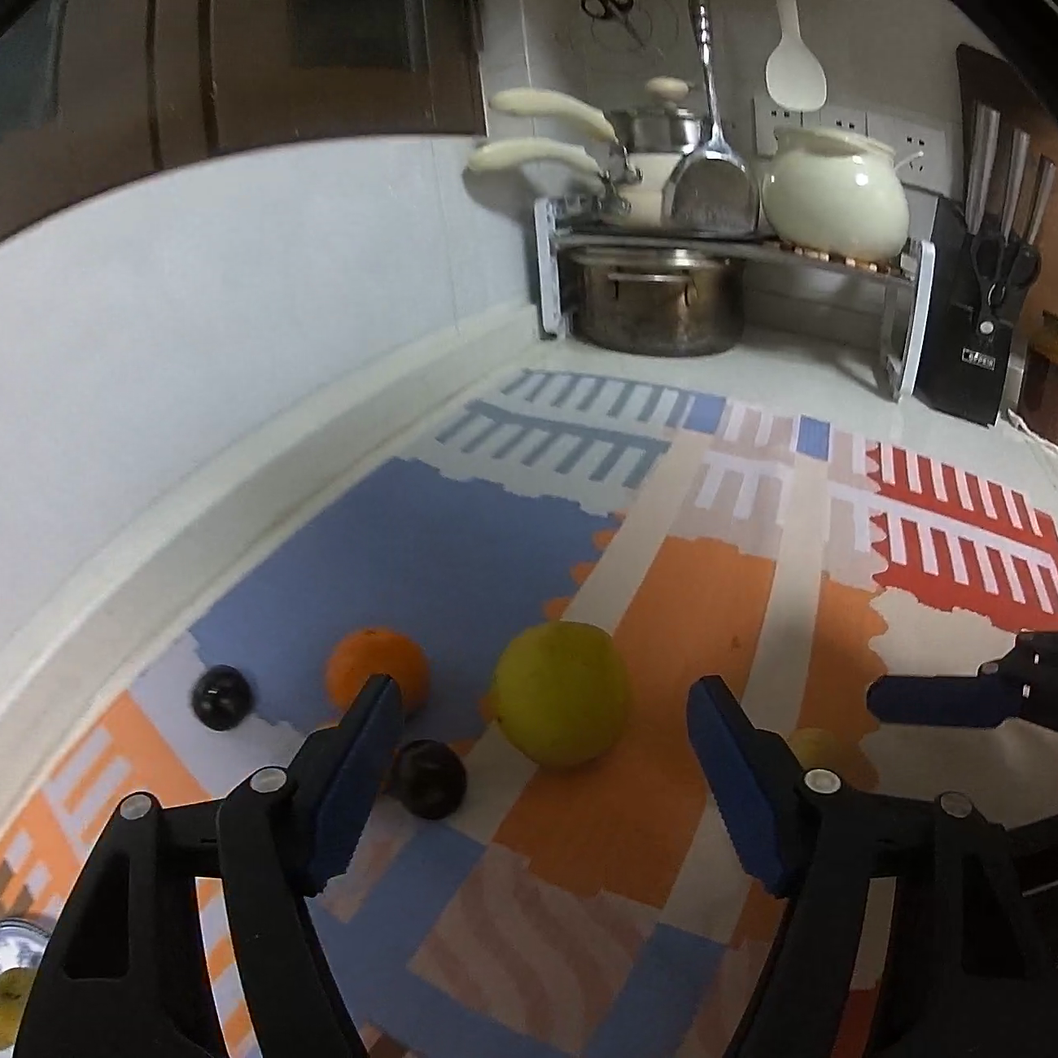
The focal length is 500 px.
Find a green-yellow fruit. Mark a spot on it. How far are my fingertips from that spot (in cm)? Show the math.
Where the fingertips would meet: pixel (543, 683), depth ≈ 13.1 cm
Green-yellow fruit: pixel (561, 696), depth ≈ 14.9 cm
Ahead = object depth − fingertip depth = 14.9 − 13.1 = 1.8 cm
Right of the fingertips ≈ 0.5 cm
Down from the fingertips ≈ 0.9 cm
Total distance = √(ahead² + right² + down²) = √(1.8² + 0.5² + 0.9²) = 2.1 cm
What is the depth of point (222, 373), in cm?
24.6
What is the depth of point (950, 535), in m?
0.243
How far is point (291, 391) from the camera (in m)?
0.300
